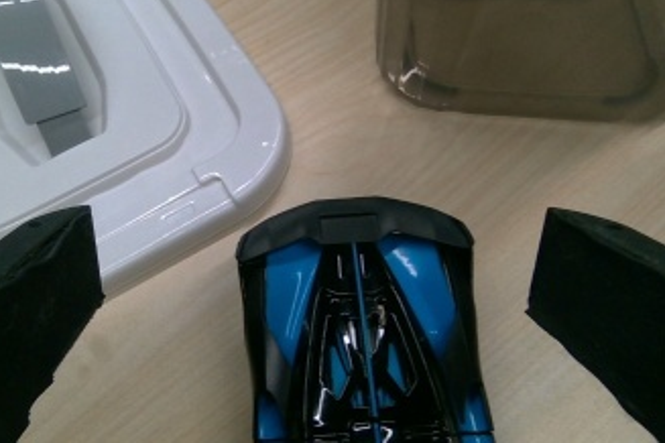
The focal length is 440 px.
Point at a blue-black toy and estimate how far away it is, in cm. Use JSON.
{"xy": [356, 265], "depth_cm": 12.3}
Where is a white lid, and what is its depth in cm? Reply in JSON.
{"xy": [179, 163], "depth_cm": 17.6}
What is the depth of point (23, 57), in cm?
16.9
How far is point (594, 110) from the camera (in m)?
0.180
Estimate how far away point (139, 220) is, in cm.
16.2
